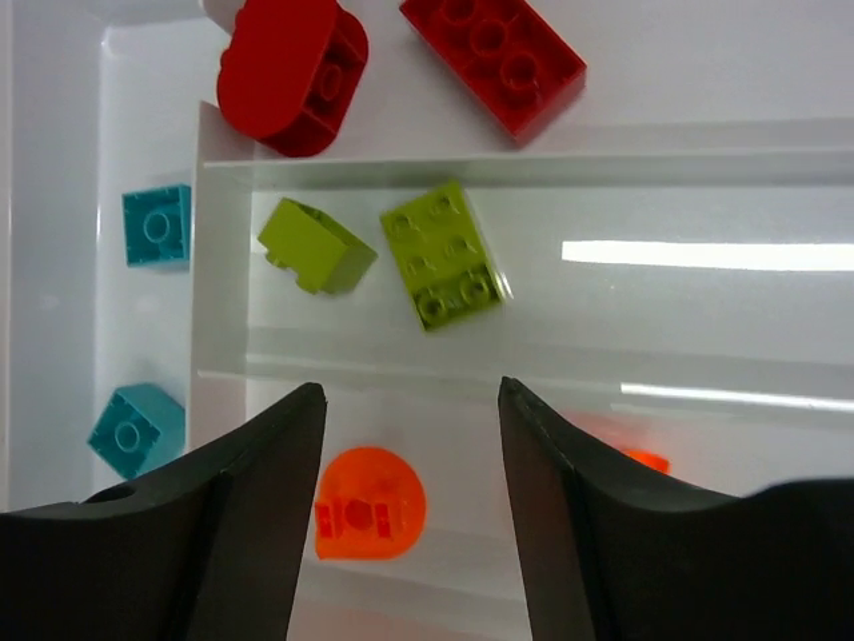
fingertip-to-lime green brick at 303,239 lateral offset: left by 39 mm
the lime green brick at 303,239 approach depth from the fingertips: 62 mm
